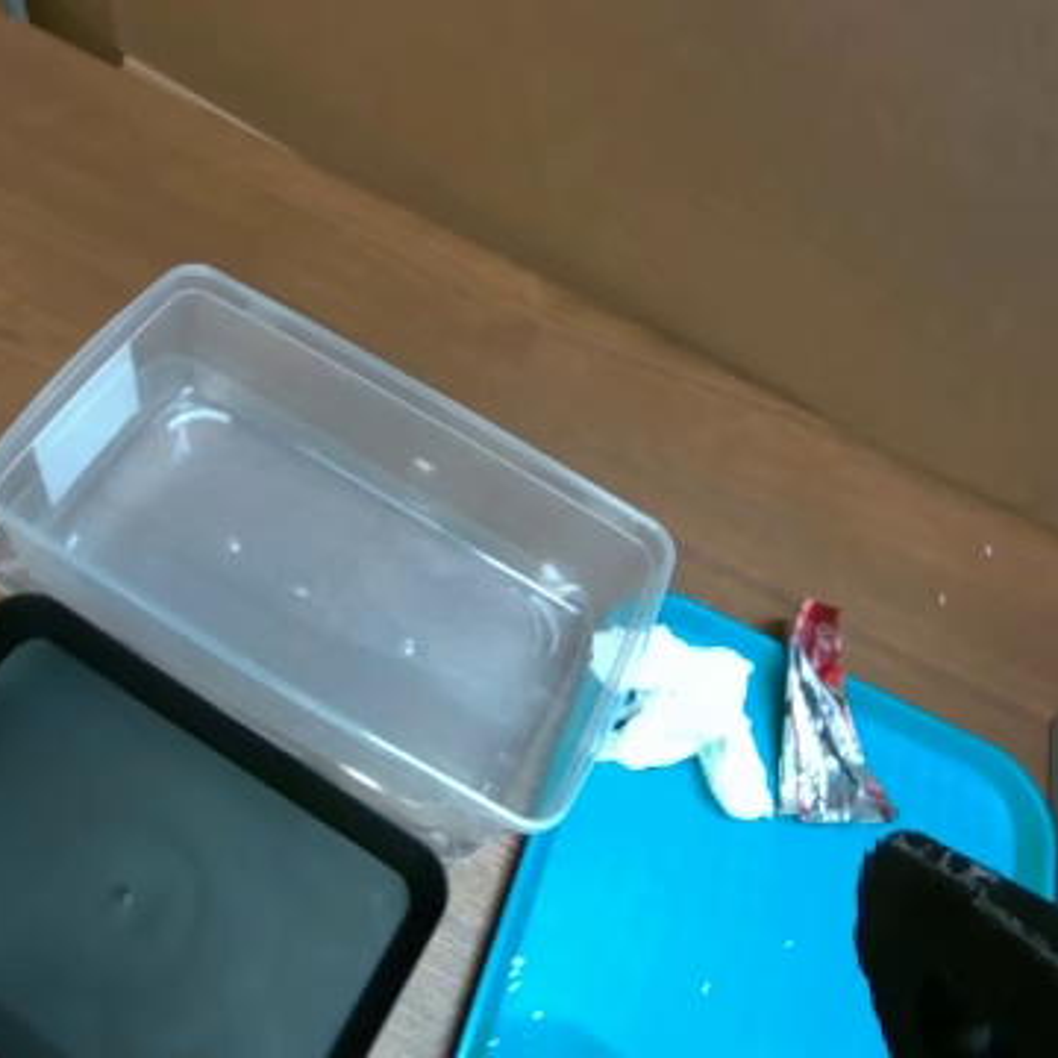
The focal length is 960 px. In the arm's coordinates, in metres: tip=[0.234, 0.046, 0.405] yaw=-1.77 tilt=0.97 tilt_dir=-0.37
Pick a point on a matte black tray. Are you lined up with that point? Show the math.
Matte black tray: pixel (113, 880)
Going straight down, the gripper lands at: (193, 1009)
Gap right in the picture ≈ -0.045 m
Gap up in the picture ≈ 0.055 m
Picture right, in the arm's axes = (cos(yaw), sin(yaw)) = (cos(-1.77), sin(-1.77)) = (-0.198, -0.980)
Picture up, in the arm's axes = (-sin(yaw), cos(yaw)) = (0.980, -0.198)
Move = gap right · picture right + gap up · picture up = -0.045 · (-0.198, -0.980) + 0.055 · (0.980, -0.198) = (0.063, 0.033) m
Goal = tip + move = (0.234, 0.046) + (0.063, 0.033) = (0.297, 0.079) m
Distance to move = √(0.063² + 0.033²) = 0.071 m
Lined up (within 0.02 m)? 0.071 ≥ 0.02, so no
